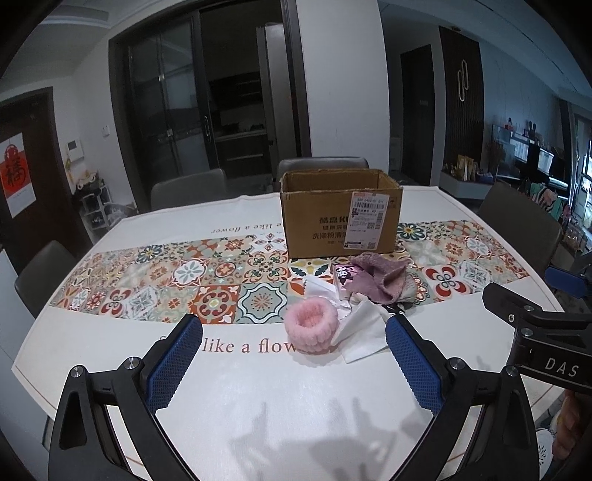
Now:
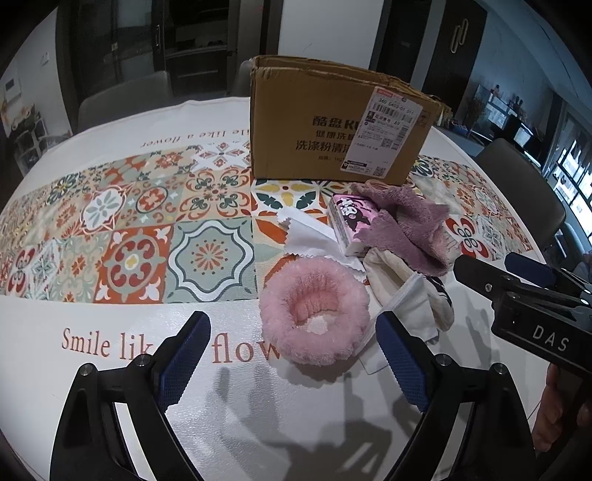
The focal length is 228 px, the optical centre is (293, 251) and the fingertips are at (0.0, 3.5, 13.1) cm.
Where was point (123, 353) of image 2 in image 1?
[204, 348]
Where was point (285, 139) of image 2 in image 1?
[304, 234]
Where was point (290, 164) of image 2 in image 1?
[311, 248]
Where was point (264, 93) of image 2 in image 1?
[288, 208]
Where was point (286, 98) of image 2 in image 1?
[301, 209]
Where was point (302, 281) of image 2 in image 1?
[306, 308]
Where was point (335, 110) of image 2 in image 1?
[331, 212]
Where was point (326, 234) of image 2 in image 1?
[329, 288]
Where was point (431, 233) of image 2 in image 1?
[383, 279]
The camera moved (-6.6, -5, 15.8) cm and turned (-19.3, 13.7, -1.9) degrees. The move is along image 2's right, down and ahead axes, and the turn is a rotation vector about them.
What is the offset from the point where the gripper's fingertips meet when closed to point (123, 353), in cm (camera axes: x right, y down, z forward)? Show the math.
Same point in image 1: (204, 348)
Lens distortion: too large to triangulate
Depth by eye ≈ 14.3 cm
Right of the camera ≈ -14.9 cm
Down from the camera ≈ 8.9 cm
Offset = (right, down, depth) − fingertips = (-14.9, 8.9, 14.3) − (0.0, 3.5, 13.1) = (-14.9, 5.4, 1.2) cm
Between the fingers? no
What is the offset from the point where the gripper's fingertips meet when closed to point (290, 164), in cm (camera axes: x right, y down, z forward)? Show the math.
Same point in image 1: (311, 248)
Lens distortion: small
Without the rotation = (311, 248) rotated by (19.3, -13.7, 1.9) degrees = (256, 167)
Shift in x = 256 − 290 = -34 px
Pixels from centre = 256 − 293 = -37 px
Depth = (focal length × move right − pixels from centre × move ahead) ÷ shift = (228 × (-6.6) − (-37) × 15.8) ÷ (-34) = (-1504.8 − (-584.6)) ÷ (-34) = -920.2 ÷ (-34) = 27.1 cm
Right of the camera ≈ -0.4 cm
Down from the camera ≈ -10.9 cm
Offset = (right, down, depth) − fingertips = (-0.4, -10.9, 27.1) − (0.0, 3.5, 13.1) = (-0.4, -14.4, 14.0) cm
Between the fingers? no
